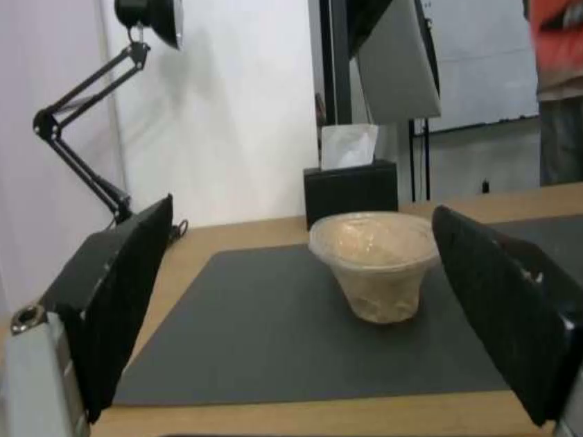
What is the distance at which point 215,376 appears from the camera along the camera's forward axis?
326mm

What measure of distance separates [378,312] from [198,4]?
744 millimetres

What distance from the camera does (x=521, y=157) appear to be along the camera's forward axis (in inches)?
101.95

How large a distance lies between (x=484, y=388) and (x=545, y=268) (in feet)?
0.744

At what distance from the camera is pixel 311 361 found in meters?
0.333

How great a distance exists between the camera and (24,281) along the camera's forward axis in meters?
0.930

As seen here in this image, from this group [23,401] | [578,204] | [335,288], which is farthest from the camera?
[578,204]

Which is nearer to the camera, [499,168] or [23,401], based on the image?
[23,401]

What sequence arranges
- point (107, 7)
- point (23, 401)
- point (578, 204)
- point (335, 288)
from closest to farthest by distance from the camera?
point (23, 401), point (335, 288), point (578, 204), point (107, 7)

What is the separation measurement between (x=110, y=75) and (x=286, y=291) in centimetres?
68.0

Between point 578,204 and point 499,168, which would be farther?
point 499,168

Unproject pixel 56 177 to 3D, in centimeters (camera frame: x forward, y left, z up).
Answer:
(88.3, 64.7, 8.4)

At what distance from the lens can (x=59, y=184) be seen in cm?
88.4

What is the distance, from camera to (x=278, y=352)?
350 millimetres

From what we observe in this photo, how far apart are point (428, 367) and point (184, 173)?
2.376ft

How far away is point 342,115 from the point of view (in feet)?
3.179

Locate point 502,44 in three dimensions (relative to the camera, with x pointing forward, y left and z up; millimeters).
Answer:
(2412, -1474, 919)

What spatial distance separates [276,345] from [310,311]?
0.226ft

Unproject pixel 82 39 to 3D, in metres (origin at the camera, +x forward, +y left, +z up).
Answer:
(0.828, 0.539, 0.344)

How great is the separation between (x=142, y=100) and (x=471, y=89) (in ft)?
7.788

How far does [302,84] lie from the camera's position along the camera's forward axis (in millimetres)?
837

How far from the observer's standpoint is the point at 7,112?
2.840ft

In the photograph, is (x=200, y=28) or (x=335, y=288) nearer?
(x=335, y=288)
